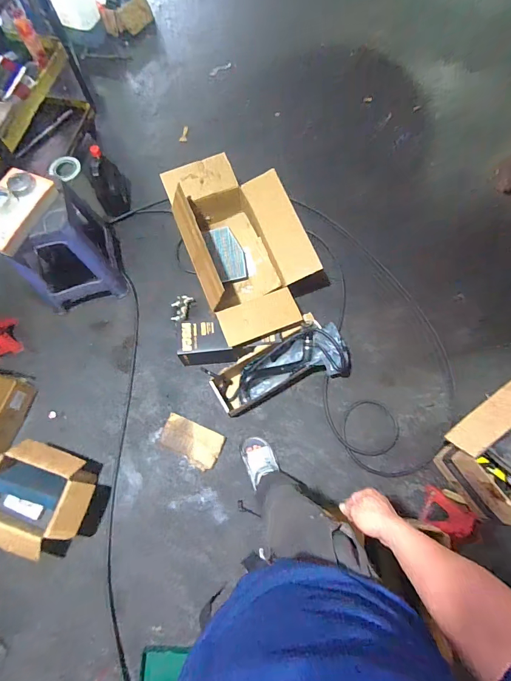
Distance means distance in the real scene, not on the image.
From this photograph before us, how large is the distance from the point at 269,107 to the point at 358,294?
4.855 ft

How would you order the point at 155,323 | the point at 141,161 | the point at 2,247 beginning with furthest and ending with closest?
the point at 141,161 > the point at 155,323 > the point at 2,247

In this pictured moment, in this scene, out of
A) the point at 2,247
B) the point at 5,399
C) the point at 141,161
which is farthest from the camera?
the point at 141,161

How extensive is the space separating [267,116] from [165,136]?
2.220 feet

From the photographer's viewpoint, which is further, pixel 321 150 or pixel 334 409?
pixel 321 150

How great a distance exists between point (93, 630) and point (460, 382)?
177.3 cm

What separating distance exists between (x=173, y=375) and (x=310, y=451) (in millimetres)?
681

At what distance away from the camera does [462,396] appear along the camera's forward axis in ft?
5.057

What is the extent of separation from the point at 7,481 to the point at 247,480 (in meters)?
0.862

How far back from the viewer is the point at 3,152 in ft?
5.164

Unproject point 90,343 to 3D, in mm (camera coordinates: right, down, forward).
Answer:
(-794, 16, 1676)

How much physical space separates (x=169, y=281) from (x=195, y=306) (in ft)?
0.576

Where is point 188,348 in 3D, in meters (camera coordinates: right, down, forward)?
(-0.283, 0.035, 1.476)

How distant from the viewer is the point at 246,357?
1.472 metres

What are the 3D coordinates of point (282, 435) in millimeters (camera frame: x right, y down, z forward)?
(114, 401, 1474)

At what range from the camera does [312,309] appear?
172.4cm

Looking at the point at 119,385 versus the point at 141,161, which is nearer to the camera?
the point at 119,385

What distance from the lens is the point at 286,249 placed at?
1571 millimetres

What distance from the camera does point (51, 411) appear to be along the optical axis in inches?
60.47

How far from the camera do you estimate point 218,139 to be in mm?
2287

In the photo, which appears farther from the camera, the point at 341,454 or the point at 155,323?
the point at 155,323

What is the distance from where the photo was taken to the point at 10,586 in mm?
1305

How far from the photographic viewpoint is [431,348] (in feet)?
5.229
